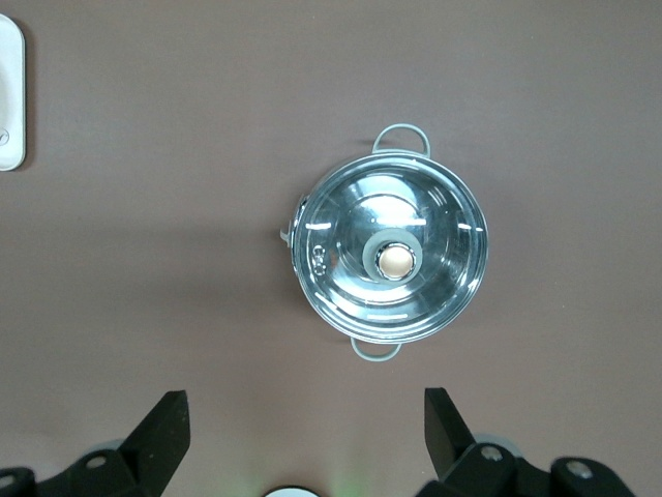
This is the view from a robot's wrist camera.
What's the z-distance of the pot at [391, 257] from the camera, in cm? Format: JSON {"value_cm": 44.9}
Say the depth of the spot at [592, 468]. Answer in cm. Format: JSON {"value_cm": 9.4}
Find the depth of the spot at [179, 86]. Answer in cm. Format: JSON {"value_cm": 59.2}
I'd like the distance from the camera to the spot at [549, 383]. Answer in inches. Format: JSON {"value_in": 26.3}
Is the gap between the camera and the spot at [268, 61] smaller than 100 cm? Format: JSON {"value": true}
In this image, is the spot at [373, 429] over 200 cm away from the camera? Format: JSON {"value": false}
